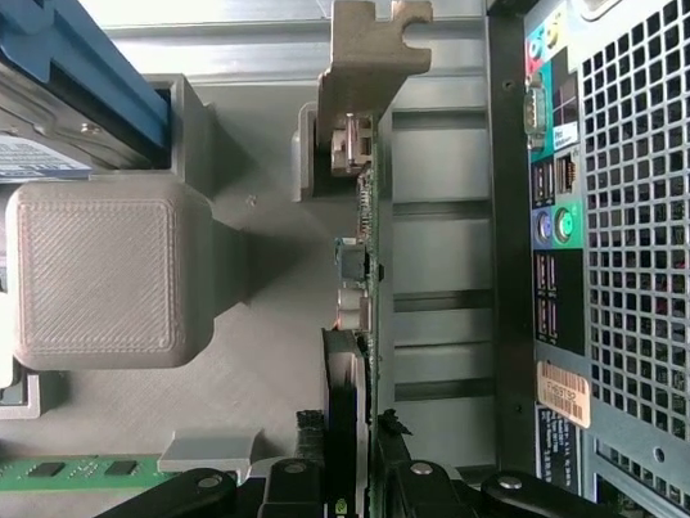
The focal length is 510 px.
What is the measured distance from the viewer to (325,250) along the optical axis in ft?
0.715

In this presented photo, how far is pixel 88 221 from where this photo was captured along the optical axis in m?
0.074

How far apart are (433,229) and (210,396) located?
12.1cm

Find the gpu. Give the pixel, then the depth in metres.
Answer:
(364, 282), 0.148 metres

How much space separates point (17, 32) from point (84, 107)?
1.25 inches

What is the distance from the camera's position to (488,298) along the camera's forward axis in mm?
227

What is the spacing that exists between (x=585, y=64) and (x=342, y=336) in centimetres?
12.0

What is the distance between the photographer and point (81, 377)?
20.8cm

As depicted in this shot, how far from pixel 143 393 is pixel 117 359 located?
150 mm

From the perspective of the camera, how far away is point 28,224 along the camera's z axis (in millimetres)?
74

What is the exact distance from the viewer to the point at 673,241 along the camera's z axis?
134 millimetres

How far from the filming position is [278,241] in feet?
0.711

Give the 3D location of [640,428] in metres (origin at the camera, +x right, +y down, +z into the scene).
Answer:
(0.085, 0.049, 0.147)

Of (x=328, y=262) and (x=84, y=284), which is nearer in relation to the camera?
(x=84, y=284)

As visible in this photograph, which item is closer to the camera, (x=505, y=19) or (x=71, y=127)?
(x=71, y=127)

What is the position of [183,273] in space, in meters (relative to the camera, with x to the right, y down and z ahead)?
(-0.025, 0.002, 0.077)

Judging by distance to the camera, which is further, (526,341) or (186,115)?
(526,341)

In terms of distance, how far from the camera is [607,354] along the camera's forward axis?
6.52 inches

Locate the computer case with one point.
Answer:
[648, 216]
